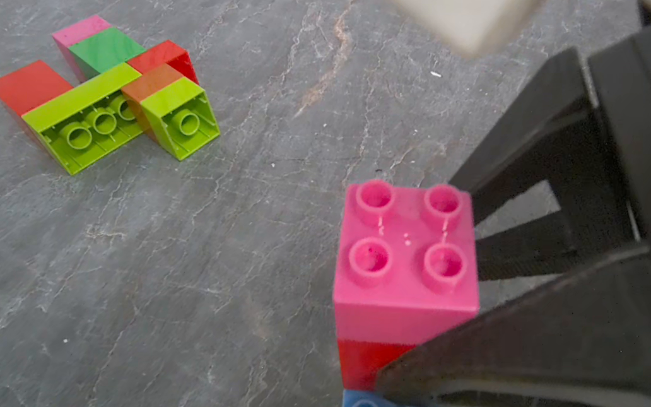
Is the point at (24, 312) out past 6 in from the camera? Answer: Yes
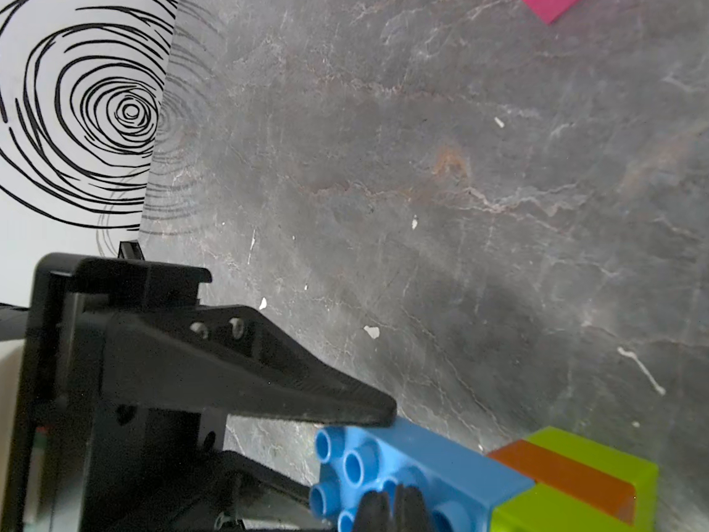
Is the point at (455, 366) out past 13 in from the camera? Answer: No
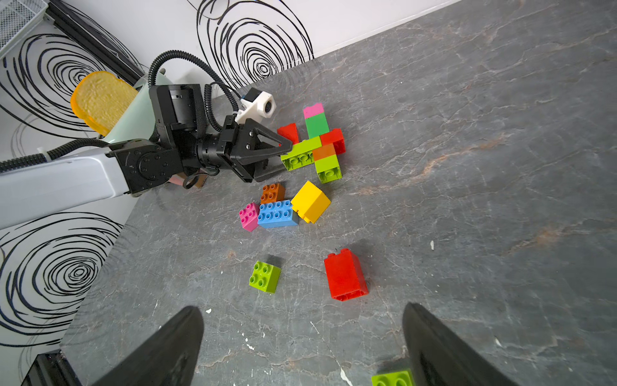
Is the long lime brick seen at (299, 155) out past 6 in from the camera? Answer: Yes
